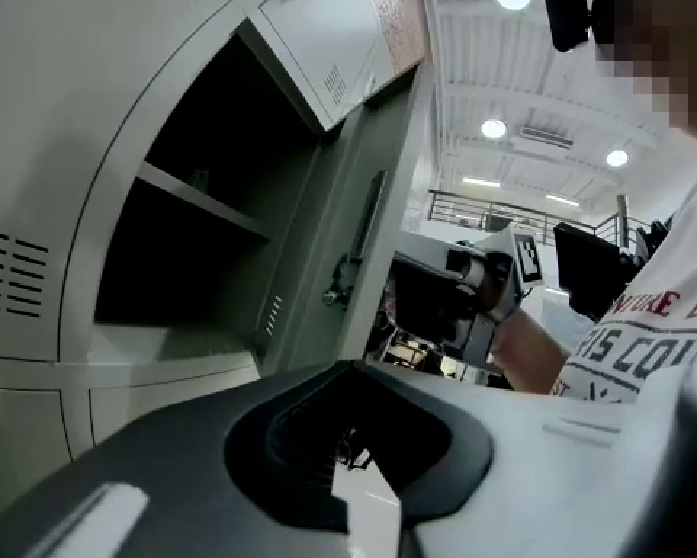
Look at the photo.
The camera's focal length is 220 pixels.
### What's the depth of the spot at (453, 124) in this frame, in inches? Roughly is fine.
Its depth is about 172 in.

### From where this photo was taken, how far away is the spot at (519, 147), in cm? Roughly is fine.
The camera is 406 cm from the spot at (519, 147).

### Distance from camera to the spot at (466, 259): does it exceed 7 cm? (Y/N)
Y

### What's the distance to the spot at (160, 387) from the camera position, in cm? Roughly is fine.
I'd say 20 cm.

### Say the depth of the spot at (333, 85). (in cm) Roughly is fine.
Approximately 33 cm.

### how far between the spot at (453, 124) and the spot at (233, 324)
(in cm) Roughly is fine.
Approximately 627 cm.

